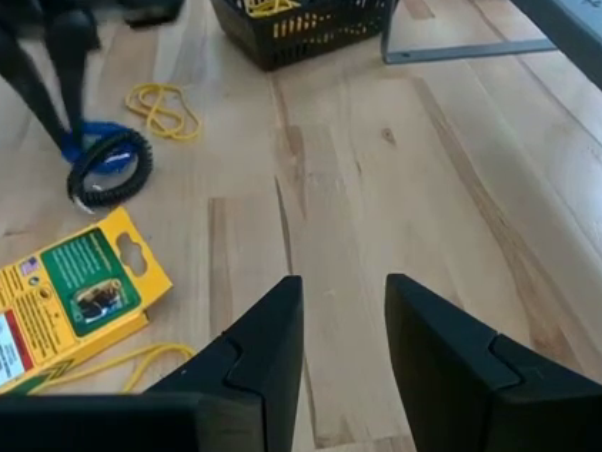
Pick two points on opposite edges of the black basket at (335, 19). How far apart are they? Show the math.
Real span ≈ 14.2 cm
Opposite edges: (218, 19), (384, 19)
Span in pixels = 384 − 218 = 166 px
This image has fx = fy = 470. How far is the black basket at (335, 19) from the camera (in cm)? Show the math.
Distance = focal length × real span ÷ span in pixels = 470 × 14.2 ÷ 166 = 40.2 cm
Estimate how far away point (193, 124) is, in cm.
33.9
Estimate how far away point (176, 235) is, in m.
0.272
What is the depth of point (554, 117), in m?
0.344
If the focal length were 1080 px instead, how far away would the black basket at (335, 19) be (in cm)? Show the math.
Distance = focal length × real span ÷ span in pixels = 1080 × 14.2 ÷ 166 = 92.4 cm
